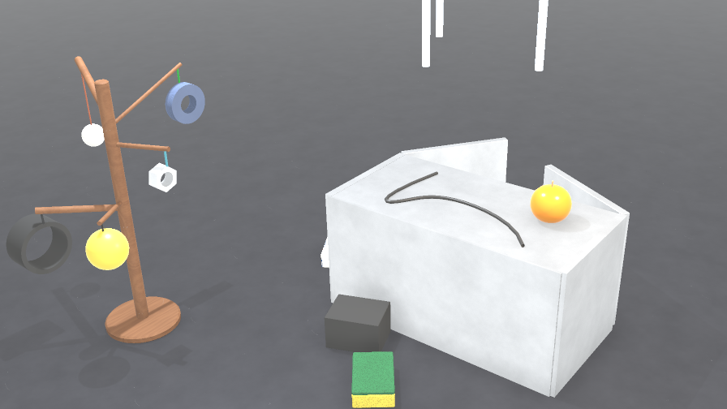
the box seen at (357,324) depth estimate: 1.35 m
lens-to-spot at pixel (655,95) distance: 2.48 m
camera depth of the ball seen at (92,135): 1.42 m
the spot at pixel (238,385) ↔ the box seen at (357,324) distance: 0.22 m
